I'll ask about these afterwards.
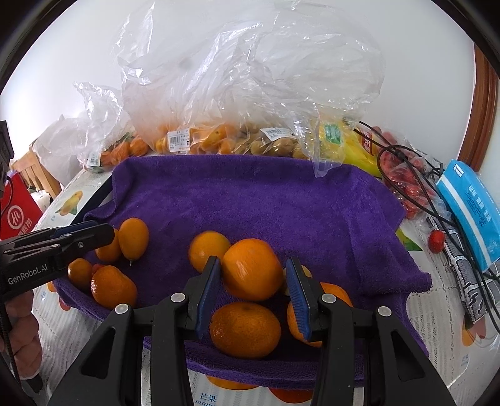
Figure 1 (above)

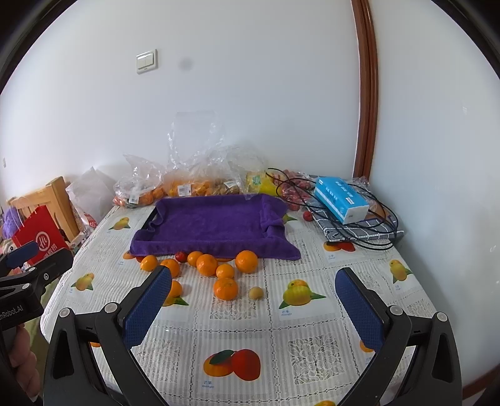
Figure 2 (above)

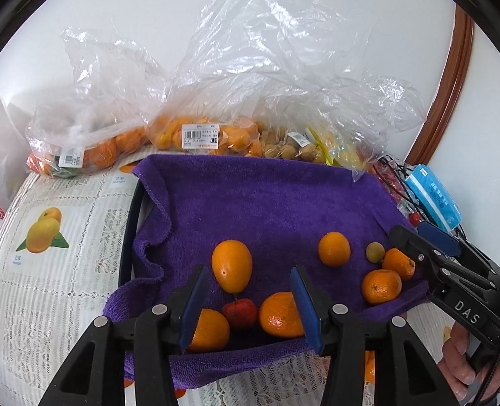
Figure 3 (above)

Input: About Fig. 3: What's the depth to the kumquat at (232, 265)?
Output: Around 145 millimetres
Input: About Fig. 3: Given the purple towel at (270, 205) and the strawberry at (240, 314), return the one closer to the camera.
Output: The strawberry
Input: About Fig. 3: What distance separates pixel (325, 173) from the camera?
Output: Around 282 millimetres
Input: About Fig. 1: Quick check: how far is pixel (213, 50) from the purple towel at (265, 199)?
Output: Around 183 millimetres
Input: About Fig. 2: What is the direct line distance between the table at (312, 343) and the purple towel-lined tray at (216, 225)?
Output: Around 363 millimetres
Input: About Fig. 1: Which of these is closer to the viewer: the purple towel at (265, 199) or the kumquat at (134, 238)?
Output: The kumquat
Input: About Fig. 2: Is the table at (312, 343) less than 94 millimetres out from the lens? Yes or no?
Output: No
